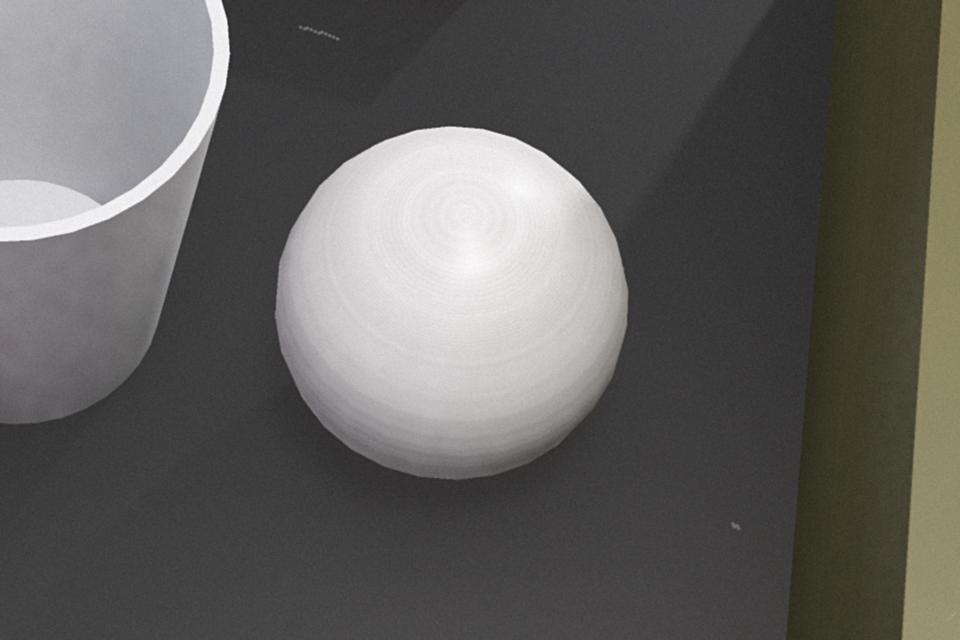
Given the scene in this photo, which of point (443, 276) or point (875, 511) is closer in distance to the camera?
point (875, 511)

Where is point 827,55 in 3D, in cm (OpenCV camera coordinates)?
(8.1, -6.1, 89.3)

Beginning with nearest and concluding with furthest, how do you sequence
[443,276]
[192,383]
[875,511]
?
1. [875,511]
2. [443,276]
3. [192,383]

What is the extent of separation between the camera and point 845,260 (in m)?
0.80

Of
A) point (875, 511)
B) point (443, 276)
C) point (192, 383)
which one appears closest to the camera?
point (875, 511)

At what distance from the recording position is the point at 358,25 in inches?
34.93

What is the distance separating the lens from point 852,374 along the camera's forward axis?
762 mm

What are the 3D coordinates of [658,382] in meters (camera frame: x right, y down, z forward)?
(0.039, 0.014, 0.848)

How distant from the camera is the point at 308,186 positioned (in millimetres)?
866

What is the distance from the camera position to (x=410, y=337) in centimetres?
77.6

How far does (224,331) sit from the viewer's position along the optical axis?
33.32 inches

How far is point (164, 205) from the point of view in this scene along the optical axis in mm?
757

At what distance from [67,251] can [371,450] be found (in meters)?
0.09

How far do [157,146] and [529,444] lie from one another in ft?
0.34

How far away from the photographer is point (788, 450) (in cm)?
84.3

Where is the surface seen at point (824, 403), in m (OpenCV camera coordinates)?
(0.072, 0.017, 0.807)

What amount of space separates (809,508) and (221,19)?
0.16 meters

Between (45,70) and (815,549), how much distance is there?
0.19m

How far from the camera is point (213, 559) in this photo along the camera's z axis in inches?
32.27

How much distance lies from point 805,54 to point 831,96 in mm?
16

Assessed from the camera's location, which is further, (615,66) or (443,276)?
(615,66)

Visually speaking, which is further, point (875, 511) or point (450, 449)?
point (450, 449)
